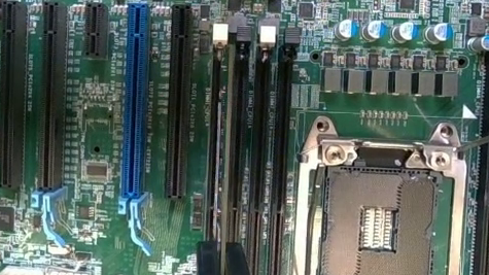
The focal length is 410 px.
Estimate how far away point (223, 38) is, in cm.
17.5
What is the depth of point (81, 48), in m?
0.199
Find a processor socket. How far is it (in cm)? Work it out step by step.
Location: (380, 226)
Endpoints: (295, 217), (465, 226)
Size in the image = sqrt((465 - 295)**2 + (226 - 217)**2) = 170 px
Real size ~ 7.9 cm
Depth = focal length * real size / size in the image = 410 * 7.9 / 170 = 19.1 cm
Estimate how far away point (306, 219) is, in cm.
19.2
